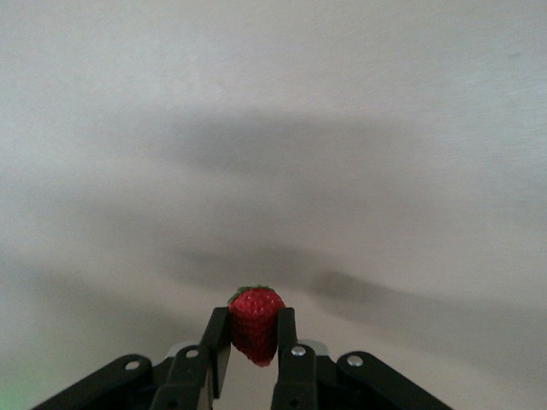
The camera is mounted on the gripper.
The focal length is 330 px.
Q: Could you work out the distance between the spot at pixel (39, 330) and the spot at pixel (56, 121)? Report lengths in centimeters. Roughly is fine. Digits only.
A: 21
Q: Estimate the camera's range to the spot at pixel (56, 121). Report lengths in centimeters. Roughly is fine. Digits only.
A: 26
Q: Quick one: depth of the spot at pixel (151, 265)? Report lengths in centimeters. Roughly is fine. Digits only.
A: 26
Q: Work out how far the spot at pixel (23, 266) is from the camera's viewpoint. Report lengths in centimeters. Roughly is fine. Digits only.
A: 32
